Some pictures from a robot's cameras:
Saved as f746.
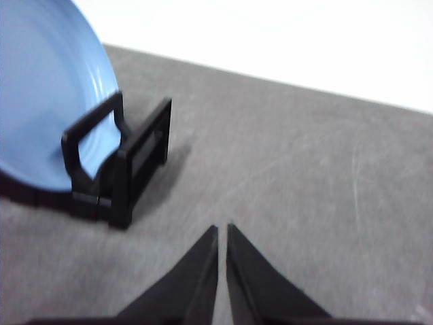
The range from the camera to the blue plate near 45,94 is 29.8 centimeters.
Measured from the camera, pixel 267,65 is 67.3 centimeters away.
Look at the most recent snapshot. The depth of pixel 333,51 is 63.6 centimeters.
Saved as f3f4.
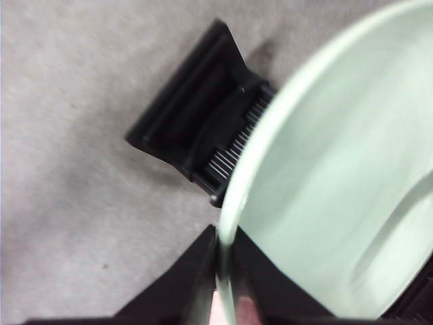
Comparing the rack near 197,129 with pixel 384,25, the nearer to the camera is pixel 384,25.
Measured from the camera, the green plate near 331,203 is 16.9 centimeters away.
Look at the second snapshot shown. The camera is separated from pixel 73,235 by 31.9 centimeters.
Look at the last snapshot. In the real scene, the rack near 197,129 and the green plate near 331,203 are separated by 13.7 centimeters, point to point.
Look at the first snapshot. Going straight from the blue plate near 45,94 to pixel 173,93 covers 26.0 centimeters.
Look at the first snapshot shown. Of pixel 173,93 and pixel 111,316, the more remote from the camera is pixel 173,93.
